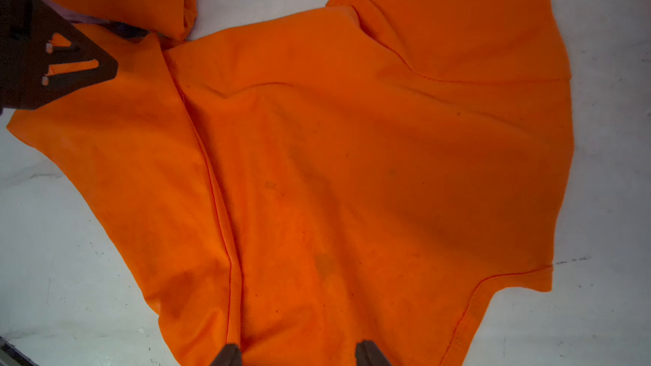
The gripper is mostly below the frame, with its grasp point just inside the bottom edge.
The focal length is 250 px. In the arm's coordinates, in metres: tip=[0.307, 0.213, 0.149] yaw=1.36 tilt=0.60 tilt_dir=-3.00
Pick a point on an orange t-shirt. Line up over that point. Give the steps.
Orange t-shirt: at (316, 167)
Spot straight below the gripper: (331, 290)
Offset right in the picture ≈ -0.013 m
Offset up in the picture ≈ 0.102 m
Picture right, in the arm's axes = (cos(yaw), sin(yaw)) = (cos(1.36), sin(1.36)) = (0.209, 0.978)
Picture up, in the arm's axes = (-sin(yaw), cos(yaw)) = (-0.978, 0.209)
Move = offset right × picture right + offset up × picture up = -0.013 × (0.209, 0.978) + 0.102 × (-0.978, 0.209) = (-0.102, 0.009) m
Target = tip + move = (0.307, 0.213) + (-0.102, 0.009) = (0.205, 0.222) m
Distance to move = √((-0.102)² + 0.009²) = 0.102 m
Already lined up (within 0.02 m)? 0.102 ≥ 0.02, so no
